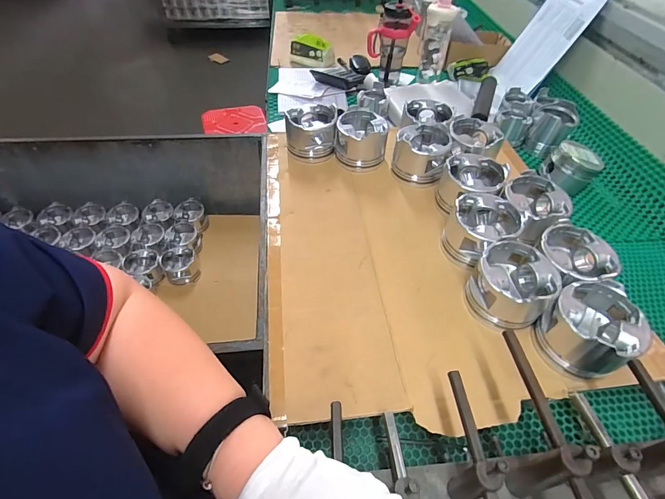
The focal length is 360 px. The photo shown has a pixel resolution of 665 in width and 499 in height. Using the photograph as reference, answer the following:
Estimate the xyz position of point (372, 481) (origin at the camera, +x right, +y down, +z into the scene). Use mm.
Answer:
(31, 181, 278)

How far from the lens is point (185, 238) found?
1215 millimetres

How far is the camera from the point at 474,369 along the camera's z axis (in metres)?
0.466

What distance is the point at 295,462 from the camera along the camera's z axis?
26.8 centimetres

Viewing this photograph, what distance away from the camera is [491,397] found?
1.450 feet

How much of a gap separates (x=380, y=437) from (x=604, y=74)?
1.155 m

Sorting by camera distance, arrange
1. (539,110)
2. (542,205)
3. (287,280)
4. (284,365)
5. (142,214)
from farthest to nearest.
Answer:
(142,214)
(539,110)
(542,205)
(287,280)
(284,365)

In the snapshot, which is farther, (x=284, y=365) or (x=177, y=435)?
(x=284, y=365)

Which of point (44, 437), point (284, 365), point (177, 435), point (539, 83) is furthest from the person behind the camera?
point (539, 83)

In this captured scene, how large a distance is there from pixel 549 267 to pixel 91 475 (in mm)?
525

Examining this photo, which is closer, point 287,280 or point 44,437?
point 44,437

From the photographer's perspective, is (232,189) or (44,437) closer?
(44,437)

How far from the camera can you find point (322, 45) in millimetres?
1264

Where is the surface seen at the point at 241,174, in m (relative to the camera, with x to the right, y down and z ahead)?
(-0.346, -0.284, 1.346)

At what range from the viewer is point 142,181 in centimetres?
129.2

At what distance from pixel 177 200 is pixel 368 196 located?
966 mm

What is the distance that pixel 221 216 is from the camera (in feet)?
4.612

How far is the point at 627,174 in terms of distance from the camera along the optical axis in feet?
2.919

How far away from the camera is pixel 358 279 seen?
55.6 centimetres

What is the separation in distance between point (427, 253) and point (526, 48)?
1054mm

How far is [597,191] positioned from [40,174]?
1.693 metres

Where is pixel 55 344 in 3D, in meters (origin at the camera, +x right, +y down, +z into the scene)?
(-0.158, 0.055, 0.203)

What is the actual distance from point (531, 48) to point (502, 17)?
2.243 feet
